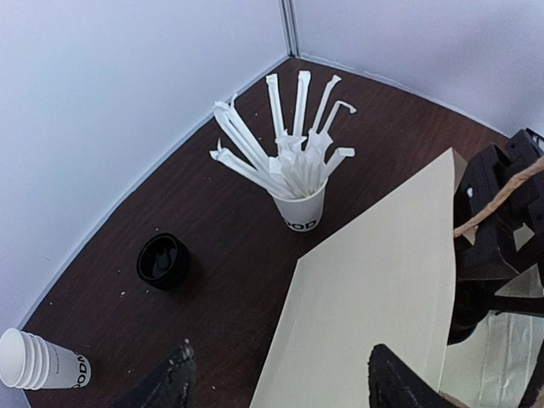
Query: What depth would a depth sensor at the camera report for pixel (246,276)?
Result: 17.2in.
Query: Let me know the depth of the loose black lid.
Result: 17.3in.
